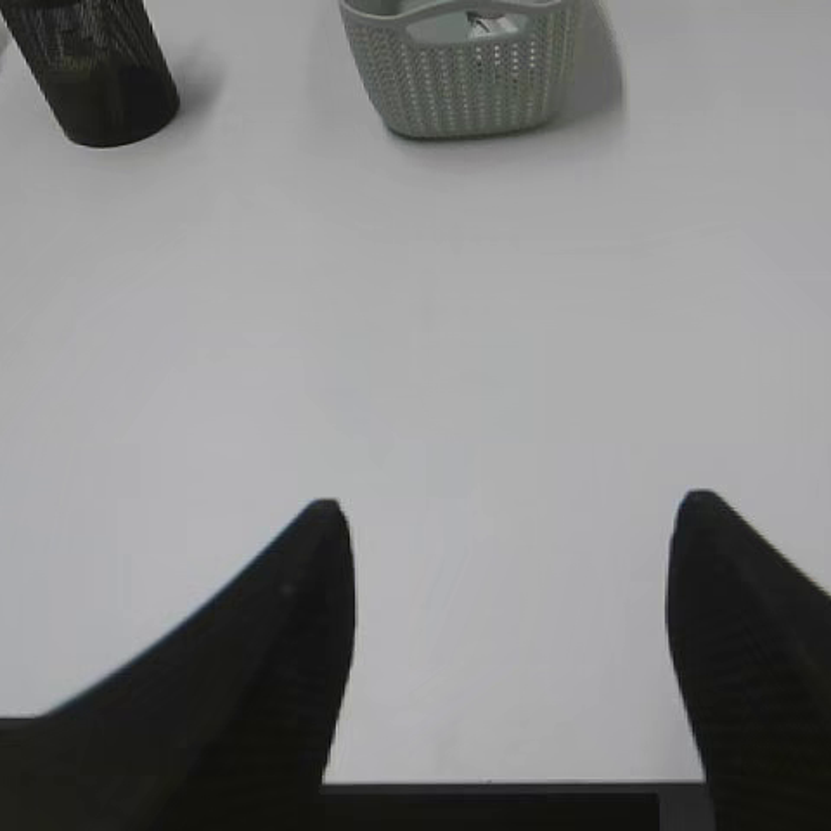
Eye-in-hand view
- What forward distance along the approach axis separates the fingertips from the basket at column 452, row 68?
Options: 23 cm | 42 cm
- 42 cm
- Which way should the end effector shift to line up with the basket at column 452, row 68, left or right?
Options: left | right
- left
- From the hand camera, give the basket at column 452, row 68's vertical offset from the gripper centerline.
Options: down by 4 cm | up by 4 cm
- up by 4 cm
